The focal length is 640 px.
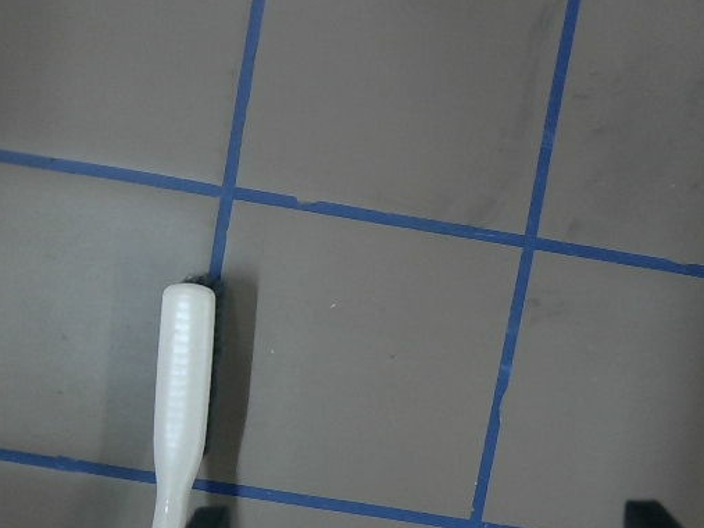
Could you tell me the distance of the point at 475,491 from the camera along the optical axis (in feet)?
1.715

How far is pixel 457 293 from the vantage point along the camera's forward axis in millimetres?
515

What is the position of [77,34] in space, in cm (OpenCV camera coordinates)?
(-21.2, -17.8, 51.1)

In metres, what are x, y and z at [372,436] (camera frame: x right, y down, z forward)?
(0.017, 0.142, 0.523)

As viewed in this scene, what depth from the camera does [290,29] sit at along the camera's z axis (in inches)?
19.92

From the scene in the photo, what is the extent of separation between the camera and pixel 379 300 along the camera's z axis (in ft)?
1.696

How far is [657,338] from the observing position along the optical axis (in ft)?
1.683

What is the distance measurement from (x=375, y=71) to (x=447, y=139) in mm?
77

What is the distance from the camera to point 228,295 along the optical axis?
1.704ft

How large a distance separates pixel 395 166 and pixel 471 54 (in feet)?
0.345

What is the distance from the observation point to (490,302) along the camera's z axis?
20.27 inches

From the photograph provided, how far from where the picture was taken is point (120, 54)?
1.676 ft

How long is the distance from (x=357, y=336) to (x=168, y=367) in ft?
0.481

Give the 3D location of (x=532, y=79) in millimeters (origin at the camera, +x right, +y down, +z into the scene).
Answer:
(143, -145, 505)

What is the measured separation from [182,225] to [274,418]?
17.2cm

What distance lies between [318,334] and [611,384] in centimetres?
24.4

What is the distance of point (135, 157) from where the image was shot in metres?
0.516

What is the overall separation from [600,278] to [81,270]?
1.368ft
